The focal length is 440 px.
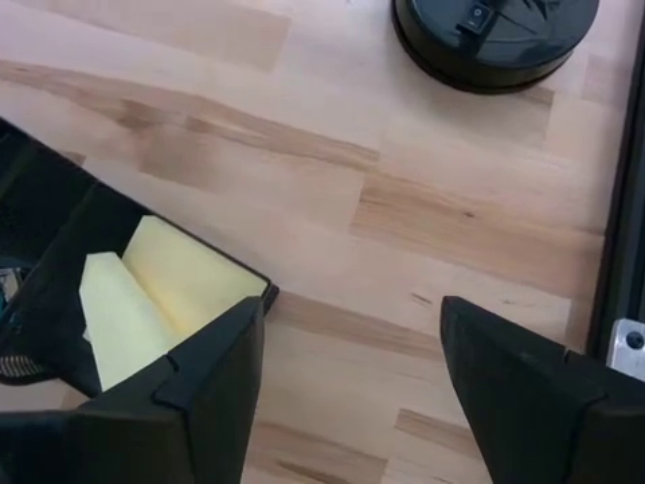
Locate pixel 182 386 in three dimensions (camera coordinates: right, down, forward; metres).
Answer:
(-0.020, 0.021, 0.062)

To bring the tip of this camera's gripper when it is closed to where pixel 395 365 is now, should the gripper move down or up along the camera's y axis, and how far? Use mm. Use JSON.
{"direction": "down", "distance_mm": 53}

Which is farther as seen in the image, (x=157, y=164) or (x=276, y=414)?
(x=157, y=164)

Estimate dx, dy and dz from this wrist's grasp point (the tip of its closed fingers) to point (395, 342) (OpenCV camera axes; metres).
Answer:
(0.032, 0.040, 0.145)

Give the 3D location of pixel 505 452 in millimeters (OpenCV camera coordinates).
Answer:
(33, 38, 79)

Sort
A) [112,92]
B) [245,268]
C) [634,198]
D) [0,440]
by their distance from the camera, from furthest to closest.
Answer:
[112,92] → [634,198] → [245,268] → [0,440]

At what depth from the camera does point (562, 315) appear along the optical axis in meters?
0.26

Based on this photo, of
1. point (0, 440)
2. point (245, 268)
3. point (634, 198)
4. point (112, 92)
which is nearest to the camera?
point (0, 440)

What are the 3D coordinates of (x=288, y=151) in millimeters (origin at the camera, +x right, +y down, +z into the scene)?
(-22, -57, 276)

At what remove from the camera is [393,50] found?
0.29 metres

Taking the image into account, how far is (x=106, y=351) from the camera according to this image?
0.663 feet

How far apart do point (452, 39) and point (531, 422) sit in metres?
0.25

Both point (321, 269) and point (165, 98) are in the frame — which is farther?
point (165, 98)

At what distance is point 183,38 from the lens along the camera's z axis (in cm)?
29.1

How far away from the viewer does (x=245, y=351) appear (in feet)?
0.27

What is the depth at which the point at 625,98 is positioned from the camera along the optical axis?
285mm

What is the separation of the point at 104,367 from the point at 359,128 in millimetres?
196

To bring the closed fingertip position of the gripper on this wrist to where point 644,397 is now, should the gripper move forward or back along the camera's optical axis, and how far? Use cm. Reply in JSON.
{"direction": "back", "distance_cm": 4.9}

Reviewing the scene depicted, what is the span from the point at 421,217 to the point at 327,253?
0.203 ft

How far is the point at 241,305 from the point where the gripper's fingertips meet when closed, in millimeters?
31

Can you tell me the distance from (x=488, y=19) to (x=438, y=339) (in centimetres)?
19.4

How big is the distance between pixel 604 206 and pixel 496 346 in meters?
0.24

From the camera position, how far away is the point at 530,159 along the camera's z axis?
0.907 ft

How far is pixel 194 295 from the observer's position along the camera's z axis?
0.23 m

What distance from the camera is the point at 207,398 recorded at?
6.3cm

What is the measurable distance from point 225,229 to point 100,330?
9.1cm

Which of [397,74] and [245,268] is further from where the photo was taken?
[397,74]
